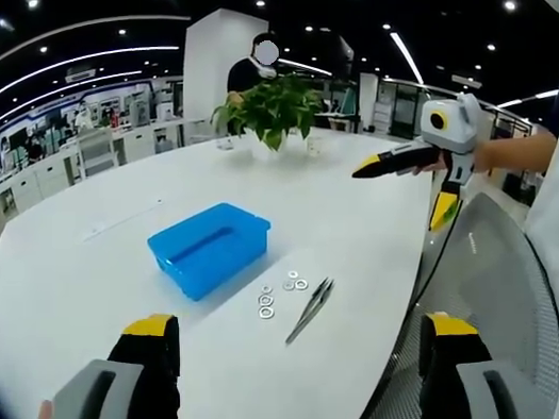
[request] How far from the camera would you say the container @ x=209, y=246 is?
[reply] 376 millimeters
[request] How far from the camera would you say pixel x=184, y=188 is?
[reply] 611 millimeters
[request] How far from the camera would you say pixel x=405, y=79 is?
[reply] 4373 millimeters
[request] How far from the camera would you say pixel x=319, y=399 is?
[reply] 156 millimeters
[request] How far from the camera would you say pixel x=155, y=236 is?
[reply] 311 millimeters
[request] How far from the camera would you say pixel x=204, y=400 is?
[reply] 150 millimeters
